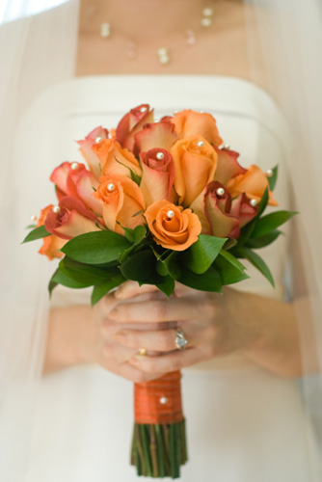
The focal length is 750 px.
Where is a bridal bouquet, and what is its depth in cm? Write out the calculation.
Position in the image: (157, 234)
Edge pixels: (151, 110), (151, 474)
Size in the image = 474 - 110 = 364 px
Physical size ~ 30.6 cm
Distance from the camera = focal length * physical size / size in the image = 750 * 30.6 / 364 = 63.0 cm
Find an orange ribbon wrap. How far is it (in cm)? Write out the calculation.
Position in the image: (159, 400)
Edge pixels: (136, 422), (180, 378)
Size in the image = sqrt((180 - 136)**2 + (422 - 378)**2) = 62 px
Physical size ~ 5.9 cm
Distance from the camera = focal length * physical size / size in the image = 750 * 5.9 / 62 = 71.4 cm
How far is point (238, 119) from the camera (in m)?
0.86
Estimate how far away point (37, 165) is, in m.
0.78
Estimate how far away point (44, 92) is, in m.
0.80
